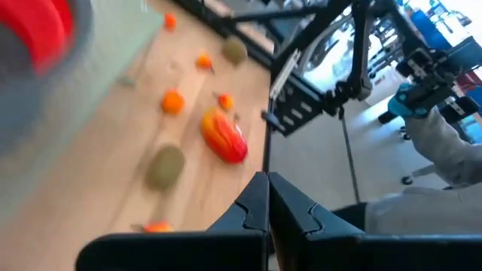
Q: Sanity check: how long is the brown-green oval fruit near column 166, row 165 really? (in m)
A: 0.069 m
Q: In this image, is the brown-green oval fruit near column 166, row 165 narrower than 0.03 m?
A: no
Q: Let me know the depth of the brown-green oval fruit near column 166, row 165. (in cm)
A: 35.2 cm
